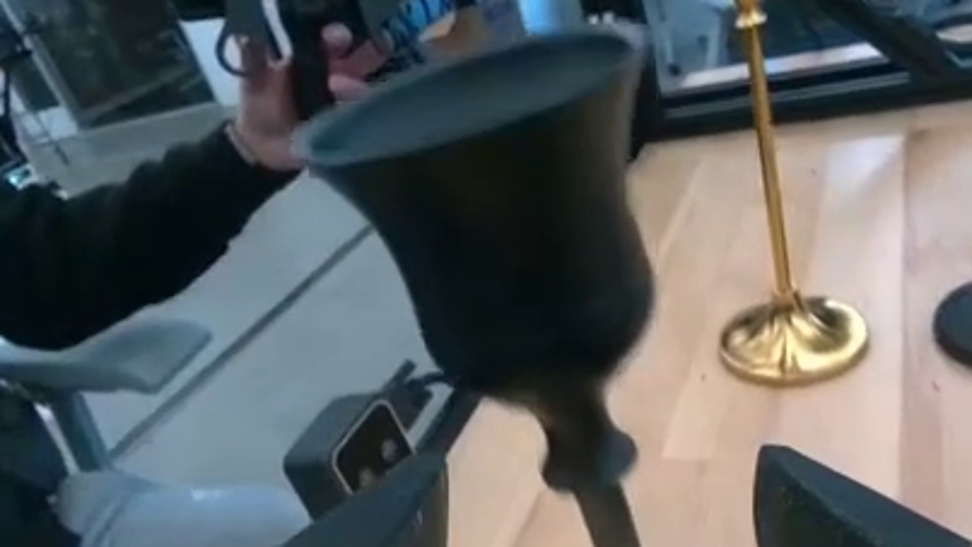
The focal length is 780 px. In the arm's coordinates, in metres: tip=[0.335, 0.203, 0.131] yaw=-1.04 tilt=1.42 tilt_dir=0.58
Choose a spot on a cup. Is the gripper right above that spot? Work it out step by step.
Cup: pixel (490, 174)
Going straight down, the gripper lands at: (608, 478)
Gap right in the image ≈ -0.001 m
Gap up in the image ≈ -0.023 m, after correcting for the viewing angle (in raw pixels, the point is above the landing spot)
Image right, in the arm's axes = (cos(yaw), sin(yaw)) = (cos(-1.04), sin(-1.04)) = (0.506, -0.862)
Image up, in the arm's axes = (-sin(yaw), cos(yaw)) = (0.862, 0.506)
Move = gap right × image right + gap up × image up = -0.001 × (0.506, -0.862) + (-0.023) × (0.862, 0.506) = (-0.020, -0.011) m
Goal = tip + move = (0.335, 0.203) + (-0.020, -0.011) = (0.315, 0.192) m
Distance to move = √((-0.020)² + (-0.011)²) = 0.023 m
Lined up (within 0.02 m)? 0.023 ≥ 0.02, so no
